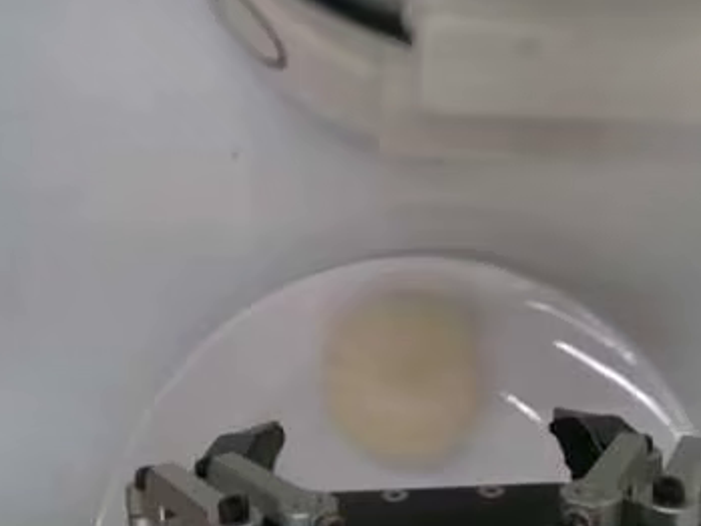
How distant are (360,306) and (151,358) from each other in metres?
0.111

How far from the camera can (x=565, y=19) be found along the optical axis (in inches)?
6.76

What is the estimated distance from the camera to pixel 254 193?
358 mm

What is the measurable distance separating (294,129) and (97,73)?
10.9cm

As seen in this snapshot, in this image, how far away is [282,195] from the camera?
1.178ft

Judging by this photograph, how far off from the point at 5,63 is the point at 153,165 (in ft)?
0.313

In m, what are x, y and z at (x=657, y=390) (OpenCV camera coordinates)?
(0.163, 0.067, 0.339)

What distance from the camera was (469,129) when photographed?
230mm

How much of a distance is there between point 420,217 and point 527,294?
0.232ft

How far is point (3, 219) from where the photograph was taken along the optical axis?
34.9 centimetres

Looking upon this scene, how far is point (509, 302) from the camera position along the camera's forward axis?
1.116 feet

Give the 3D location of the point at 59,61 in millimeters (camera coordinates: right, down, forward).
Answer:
(-155, -107, 362)

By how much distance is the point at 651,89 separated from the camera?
174 millimetres

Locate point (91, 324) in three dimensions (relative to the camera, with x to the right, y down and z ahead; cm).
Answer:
(-13.2, 3.1, 34.5)

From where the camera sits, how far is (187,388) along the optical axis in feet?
1.070

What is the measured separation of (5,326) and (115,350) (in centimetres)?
5.6

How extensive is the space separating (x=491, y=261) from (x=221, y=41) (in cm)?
19.0

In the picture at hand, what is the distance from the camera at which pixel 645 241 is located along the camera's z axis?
366 mm
